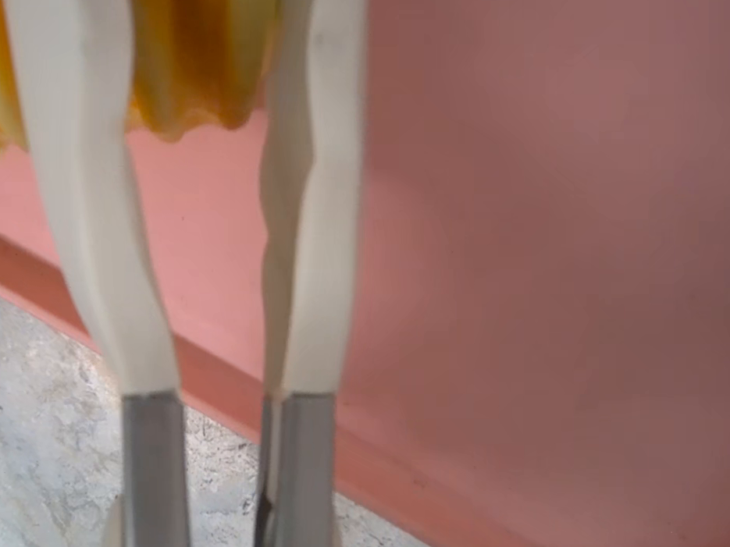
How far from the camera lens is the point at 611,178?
0.412 ft

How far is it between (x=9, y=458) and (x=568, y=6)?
0.558ft

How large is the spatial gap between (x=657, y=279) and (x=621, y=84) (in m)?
0.036

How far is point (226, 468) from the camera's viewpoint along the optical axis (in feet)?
0.439

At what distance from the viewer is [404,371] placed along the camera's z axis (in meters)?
0.129

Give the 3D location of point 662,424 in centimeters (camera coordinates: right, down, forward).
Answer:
(6.1, 3.2, 13.1)

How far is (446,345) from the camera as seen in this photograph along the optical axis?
0.128 meters

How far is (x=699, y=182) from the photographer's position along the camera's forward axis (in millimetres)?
126

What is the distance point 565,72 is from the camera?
123 mm

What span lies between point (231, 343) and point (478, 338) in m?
0.057

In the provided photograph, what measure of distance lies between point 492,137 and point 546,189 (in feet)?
0.048

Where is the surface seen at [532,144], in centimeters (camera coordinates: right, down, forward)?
(3.1, -2.2, 12.5)

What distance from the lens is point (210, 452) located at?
0.134 m

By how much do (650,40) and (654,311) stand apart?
48 mm

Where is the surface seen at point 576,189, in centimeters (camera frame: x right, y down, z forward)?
(3.9, -1.4, 12.6)

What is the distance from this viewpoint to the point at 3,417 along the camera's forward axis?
13.1 cm

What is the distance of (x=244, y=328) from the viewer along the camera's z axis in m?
0.127
